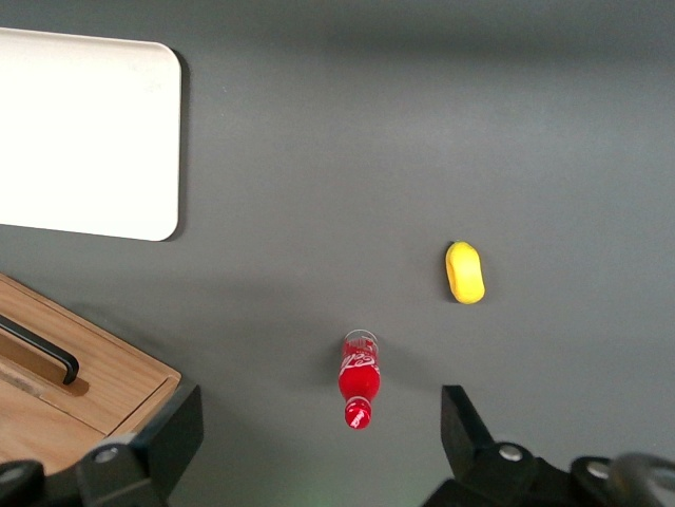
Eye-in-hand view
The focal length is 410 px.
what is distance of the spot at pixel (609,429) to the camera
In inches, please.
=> Around 24.3 in.
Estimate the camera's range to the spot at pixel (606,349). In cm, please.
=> Roughly 59.3 cm from the viewpoint.
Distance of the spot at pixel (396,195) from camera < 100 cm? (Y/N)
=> Y
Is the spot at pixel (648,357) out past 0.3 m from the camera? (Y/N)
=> Y
